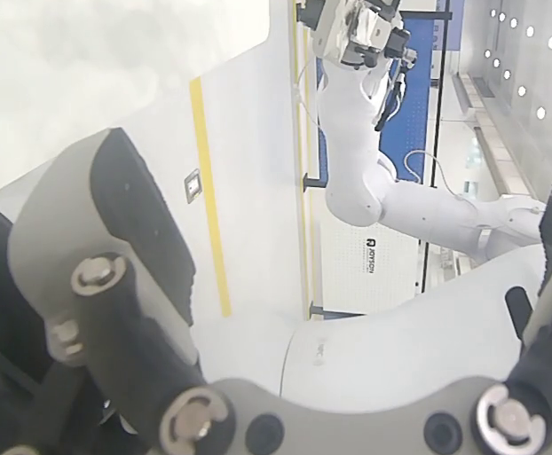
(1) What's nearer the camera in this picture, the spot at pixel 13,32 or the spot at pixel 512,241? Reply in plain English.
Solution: Looks like the spot at pixel 13,32.
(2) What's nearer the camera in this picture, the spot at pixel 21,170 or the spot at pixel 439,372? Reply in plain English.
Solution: Looks like the spot at pixel 21,170.
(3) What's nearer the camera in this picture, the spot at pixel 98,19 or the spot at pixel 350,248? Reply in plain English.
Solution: Looks like the spot at pixel 98,19.
